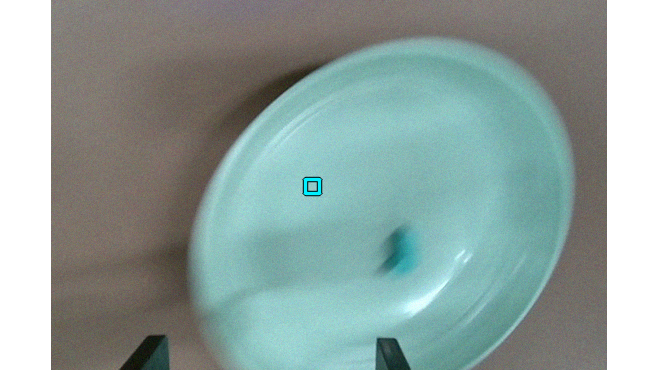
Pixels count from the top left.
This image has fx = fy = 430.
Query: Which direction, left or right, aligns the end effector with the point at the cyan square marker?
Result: right
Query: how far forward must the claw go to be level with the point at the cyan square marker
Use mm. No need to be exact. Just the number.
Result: 52
